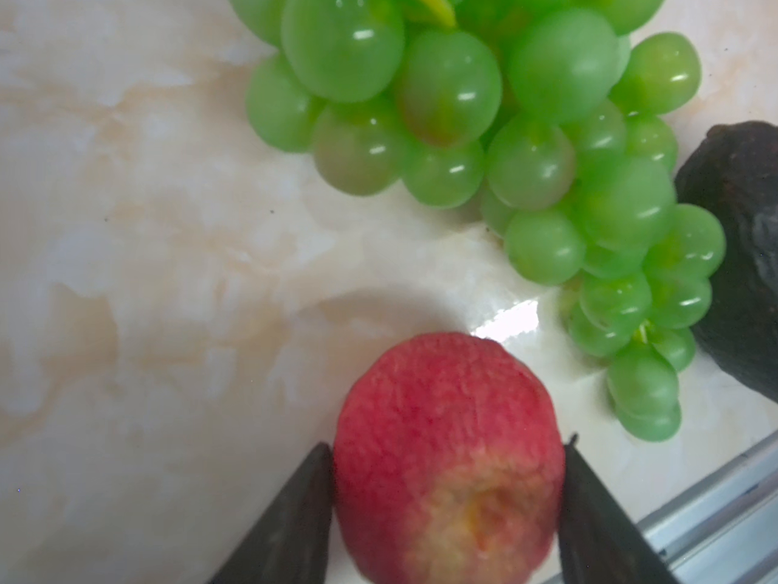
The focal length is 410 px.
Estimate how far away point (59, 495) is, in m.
0.093
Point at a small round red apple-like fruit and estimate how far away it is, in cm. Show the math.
Position in the image: (449, 451)
Edges: (334, 466), (564, 466)
Size in the image = 564 - 334 = 230 px
Physical size ≈ 4.7 cm
Distance from the camera = focal length · physical size / size in the image = 410 · 4.7 / 230 = 8.4 cm
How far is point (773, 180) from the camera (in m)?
0.110
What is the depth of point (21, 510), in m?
0.091
